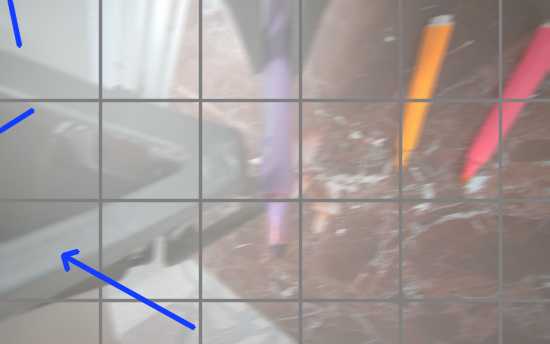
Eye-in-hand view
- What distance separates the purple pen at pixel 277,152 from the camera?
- 7.9 centimetres.
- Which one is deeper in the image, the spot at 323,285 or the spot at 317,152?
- The spot at 323,285.
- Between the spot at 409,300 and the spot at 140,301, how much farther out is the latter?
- 17.9 centimetres.
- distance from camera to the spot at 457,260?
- 24.2 centimetres.
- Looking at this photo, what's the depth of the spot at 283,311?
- 48.4 centimetres.
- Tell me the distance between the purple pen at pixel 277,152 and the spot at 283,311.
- 52.5 centimetres.
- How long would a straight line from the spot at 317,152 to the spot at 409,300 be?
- 27.9 centimetres.
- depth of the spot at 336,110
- 20.6 centimetres.
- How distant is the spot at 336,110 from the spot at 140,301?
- 61.5 centimetres.
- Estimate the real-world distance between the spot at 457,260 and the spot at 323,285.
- 21.3 centimetres.
